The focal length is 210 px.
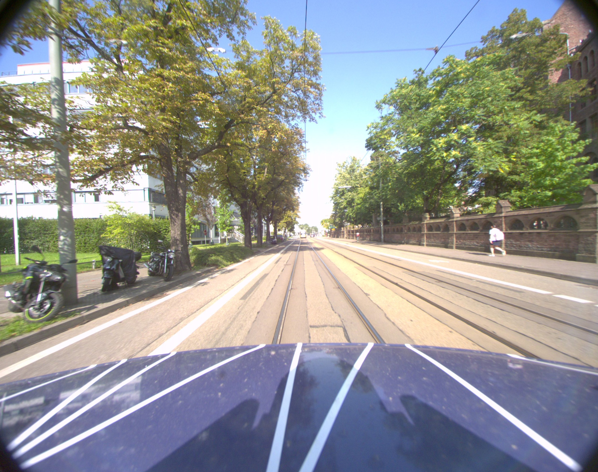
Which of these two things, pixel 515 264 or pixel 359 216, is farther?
pixel 359 216

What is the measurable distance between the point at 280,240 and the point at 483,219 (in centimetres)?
3381

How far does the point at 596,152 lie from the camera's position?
20.2 metres

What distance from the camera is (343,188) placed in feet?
169

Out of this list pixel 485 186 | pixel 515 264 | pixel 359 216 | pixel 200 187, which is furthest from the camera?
pixel 359 216

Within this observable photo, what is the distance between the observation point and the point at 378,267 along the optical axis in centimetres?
960

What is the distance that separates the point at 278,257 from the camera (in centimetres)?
1491

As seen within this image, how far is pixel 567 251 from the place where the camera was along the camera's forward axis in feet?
27.6

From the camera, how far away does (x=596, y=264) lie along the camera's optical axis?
24.5ft

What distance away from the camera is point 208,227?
39.7 metres

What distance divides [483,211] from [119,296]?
26.8 m

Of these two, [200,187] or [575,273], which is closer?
[575,273]

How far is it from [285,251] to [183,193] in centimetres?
1116

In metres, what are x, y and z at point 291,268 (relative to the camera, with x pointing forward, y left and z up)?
(10.03, 0.42, -1.44)

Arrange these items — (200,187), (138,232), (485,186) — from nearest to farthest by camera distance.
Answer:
1. (200,187)
2. (138,232)
3. (485,186)

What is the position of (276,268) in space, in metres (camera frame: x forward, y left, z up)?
(10.26, 1.17, -1.46)

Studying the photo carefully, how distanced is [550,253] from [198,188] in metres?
16.9

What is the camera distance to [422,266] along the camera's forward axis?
9.98 m

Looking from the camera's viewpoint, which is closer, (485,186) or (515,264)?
(515,264)

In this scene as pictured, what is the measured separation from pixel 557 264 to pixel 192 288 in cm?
1396

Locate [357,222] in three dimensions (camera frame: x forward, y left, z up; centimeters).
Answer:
(4848, -1331, 375)

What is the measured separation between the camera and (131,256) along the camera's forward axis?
6804 mm

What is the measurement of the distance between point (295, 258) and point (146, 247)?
1350 centimetres
